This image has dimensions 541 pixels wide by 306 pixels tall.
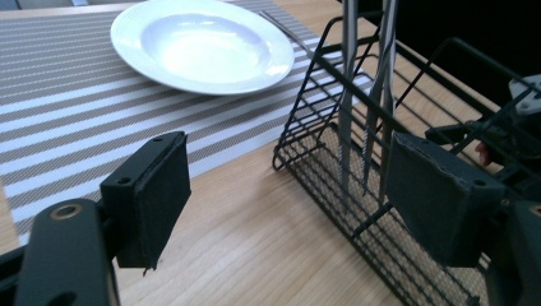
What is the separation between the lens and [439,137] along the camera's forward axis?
321 millimetres

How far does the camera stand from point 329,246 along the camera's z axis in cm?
23.0

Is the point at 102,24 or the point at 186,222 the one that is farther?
the point at 102,24

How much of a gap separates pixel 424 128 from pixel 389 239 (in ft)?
0.704

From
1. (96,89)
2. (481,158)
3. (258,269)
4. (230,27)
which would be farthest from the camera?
(230,27)

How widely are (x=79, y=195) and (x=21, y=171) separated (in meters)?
0.051

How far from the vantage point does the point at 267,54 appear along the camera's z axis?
0.354m

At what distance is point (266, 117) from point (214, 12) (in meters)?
0.188

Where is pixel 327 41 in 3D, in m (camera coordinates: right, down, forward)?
(0.100, -0.191, 0.473)

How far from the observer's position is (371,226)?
0.250 metres

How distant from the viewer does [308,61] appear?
1.359ft

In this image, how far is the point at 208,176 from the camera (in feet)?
0.811

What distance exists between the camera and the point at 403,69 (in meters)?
0.469

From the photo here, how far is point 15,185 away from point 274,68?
10.34 inches

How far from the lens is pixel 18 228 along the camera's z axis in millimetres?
187

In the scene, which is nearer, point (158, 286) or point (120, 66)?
point (158, 286)

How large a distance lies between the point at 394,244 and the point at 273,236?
97mm

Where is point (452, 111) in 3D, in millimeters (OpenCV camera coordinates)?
(278, -62, 416)

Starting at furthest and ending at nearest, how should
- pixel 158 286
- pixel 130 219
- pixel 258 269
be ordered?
pixel 258 269, pixel 158 286, pixel 130 219

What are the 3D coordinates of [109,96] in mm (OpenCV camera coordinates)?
(-164, -58, 282)

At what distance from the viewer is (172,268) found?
193 mm

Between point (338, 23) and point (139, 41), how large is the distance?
38.4cm

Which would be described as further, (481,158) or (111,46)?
(111,46)
